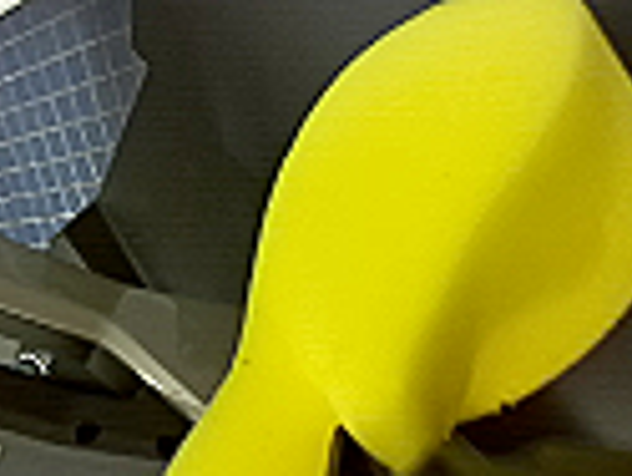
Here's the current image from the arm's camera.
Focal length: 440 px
depth difference (the surface at (53, 43) farther than the surface at (184, 377)): 53.5 cm.
depth difference (the surface at (68, 83) farther than the surface at (194, 270)): 37.3 cm.
the surface at (219, 154) distance from lens: 32.5 cm.
distance between the surface at (194, 270) and the surface at (169, 43): 17.0 cm.
